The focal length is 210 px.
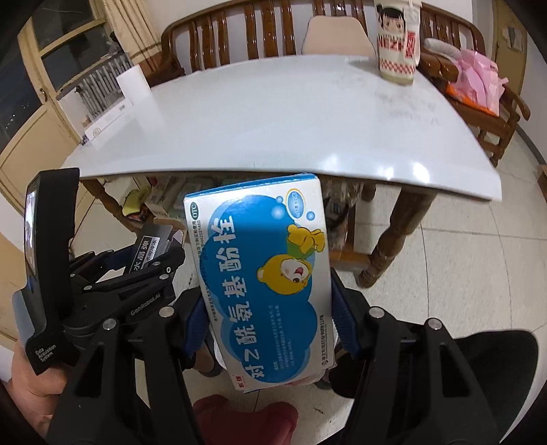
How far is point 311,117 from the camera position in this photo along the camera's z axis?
228 mm

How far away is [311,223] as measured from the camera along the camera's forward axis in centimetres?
8.7

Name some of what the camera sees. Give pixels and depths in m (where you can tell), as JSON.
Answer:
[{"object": "pale tiled floor", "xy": [461, 274]}, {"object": "cartoon bear", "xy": [263, 277], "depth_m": 0.086}]

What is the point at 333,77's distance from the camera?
0.303 metres

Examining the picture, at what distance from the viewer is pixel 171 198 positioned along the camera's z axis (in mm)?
584

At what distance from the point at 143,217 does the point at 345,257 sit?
662 millimetres

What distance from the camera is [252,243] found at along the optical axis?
8.4cm

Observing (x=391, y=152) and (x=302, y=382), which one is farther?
(x=302, y=382)

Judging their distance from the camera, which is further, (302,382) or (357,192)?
(357,192)

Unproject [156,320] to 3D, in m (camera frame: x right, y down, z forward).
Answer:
(-0.044, 0.038, 0.064)

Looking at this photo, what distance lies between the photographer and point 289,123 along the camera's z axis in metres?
0.227

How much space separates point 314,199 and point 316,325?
0.197 feet

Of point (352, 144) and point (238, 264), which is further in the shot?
point (352, 144)

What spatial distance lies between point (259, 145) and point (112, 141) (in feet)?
1.307

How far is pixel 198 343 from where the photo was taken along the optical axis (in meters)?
0.071

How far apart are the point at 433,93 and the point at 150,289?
0.473m

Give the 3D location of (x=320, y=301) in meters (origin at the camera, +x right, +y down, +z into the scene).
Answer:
(0.022, 0.038, 0.091)

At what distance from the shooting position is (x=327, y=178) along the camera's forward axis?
0.188 meters
